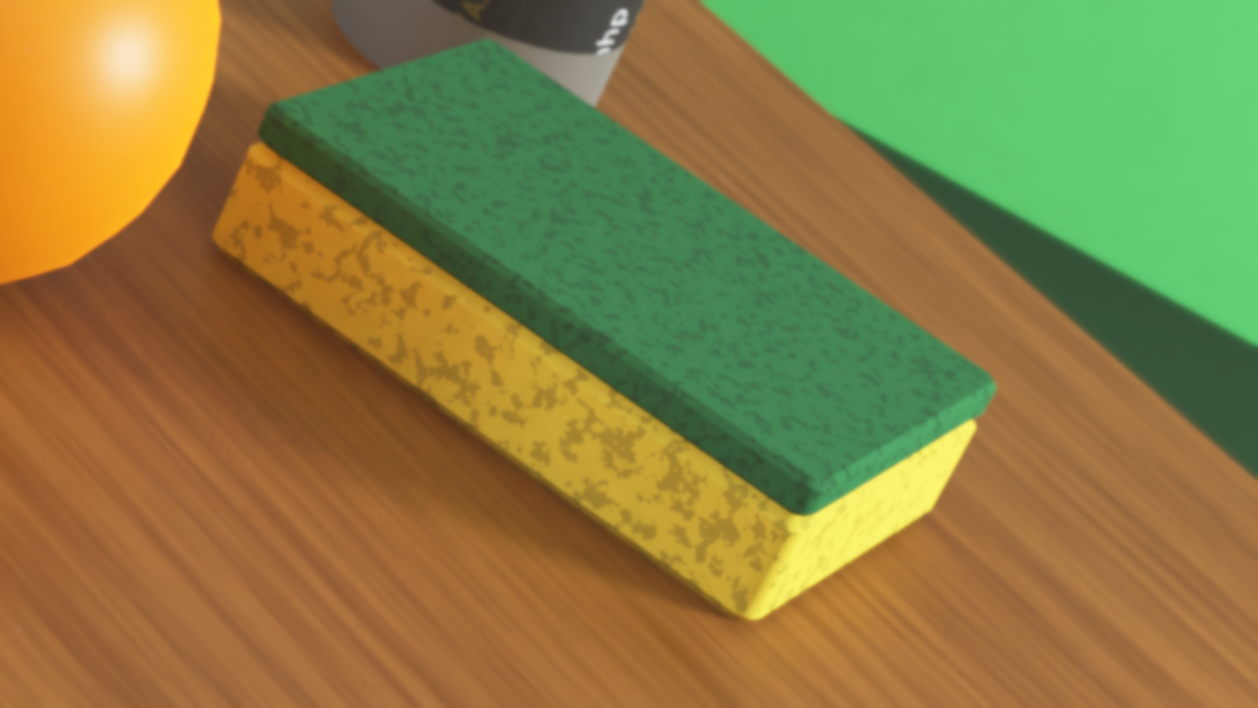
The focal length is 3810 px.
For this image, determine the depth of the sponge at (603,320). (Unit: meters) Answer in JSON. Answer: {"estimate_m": 0.515}
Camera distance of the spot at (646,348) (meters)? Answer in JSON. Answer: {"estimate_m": 0.513}
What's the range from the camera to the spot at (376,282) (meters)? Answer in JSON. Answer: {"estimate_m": 0.526}
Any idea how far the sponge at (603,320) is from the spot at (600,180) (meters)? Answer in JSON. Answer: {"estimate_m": 0.043}
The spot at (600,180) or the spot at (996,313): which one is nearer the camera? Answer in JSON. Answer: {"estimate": "spot at (600,180)"}
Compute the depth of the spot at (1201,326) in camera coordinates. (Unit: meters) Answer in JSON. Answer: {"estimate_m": 1.468}
